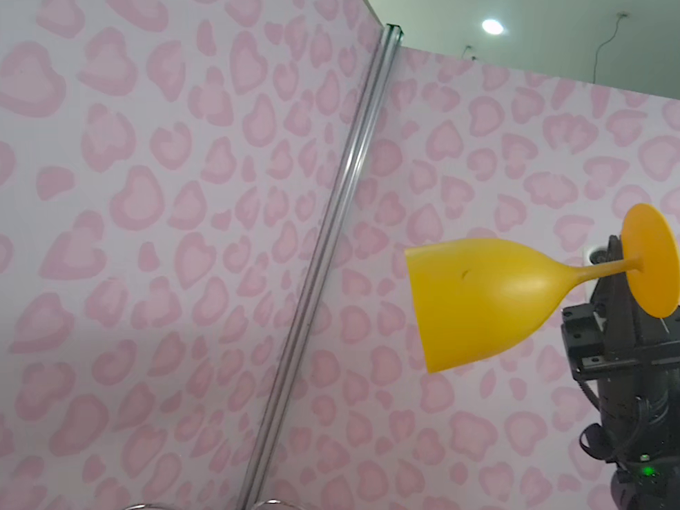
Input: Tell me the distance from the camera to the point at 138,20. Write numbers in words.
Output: fifty-five centimetres
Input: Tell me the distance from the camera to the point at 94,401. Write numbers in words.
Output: sixty centimetres
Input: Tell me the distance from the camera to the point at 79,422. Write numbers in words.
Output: fifty-nine centimetres
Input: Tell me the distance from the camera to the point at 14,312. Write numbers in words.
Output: fifty centimetres
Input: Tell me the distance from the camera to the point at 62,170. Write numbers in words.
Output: fifty-one centimetres
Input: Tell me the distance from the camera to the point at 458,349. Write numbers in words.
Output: twenty-nine centimetres
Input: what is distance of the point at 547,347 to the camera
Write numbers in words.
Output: seventy-six centimetres
